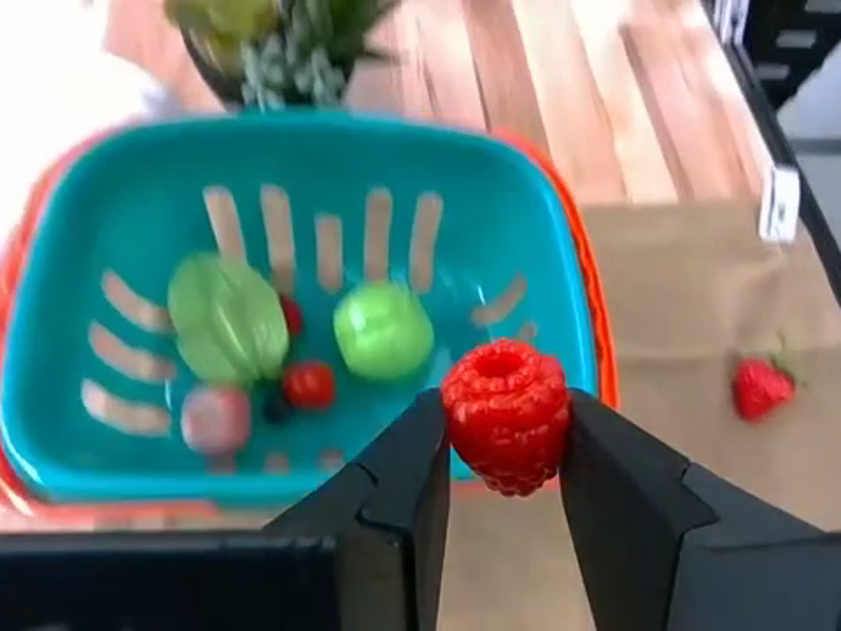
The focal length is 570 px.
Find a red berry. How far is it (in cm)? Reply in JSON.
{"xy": [505, 395], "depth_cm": 9.6}
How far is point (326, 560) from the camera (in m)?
0.035
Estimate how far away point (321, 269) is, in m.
0.321
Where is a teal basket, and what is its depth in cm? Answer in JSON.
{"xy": [354, 190], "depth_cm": 28.3}
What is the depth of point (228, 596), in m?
0.036
